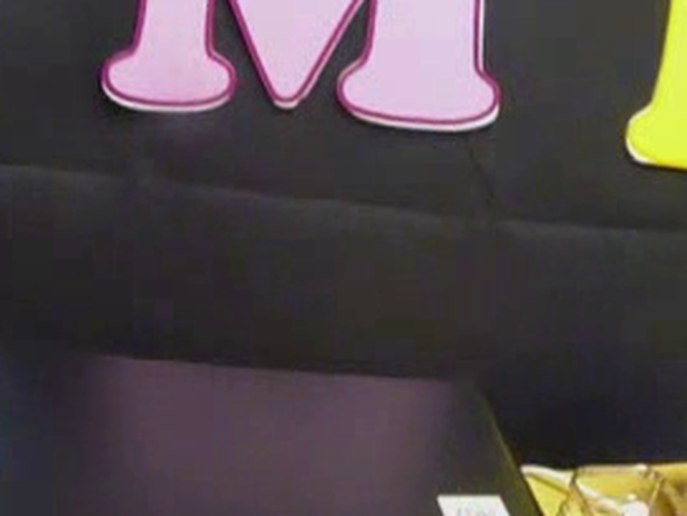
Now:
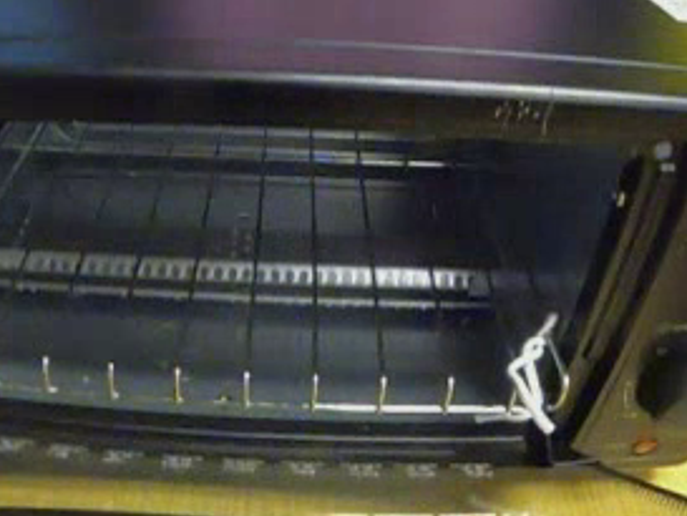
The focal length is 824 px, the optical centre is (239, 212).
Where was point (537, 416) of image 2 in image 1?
out of view
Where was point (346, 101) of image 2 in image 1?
out of view
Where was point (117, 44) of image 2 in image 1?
out of view
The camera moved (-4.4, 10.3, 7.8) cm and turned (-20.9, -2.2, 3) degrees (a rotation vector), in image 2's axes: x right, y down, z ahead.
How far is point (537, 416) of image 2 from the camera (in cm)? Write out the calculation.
In image 1: out of view, so can't triangulate
Depth by eye ≈ 27.4 cm
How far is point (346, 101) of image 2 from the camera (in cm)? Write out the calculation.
In image 1: out of view, so can't triangulate
Depth by eye ≈ 19.6 cm
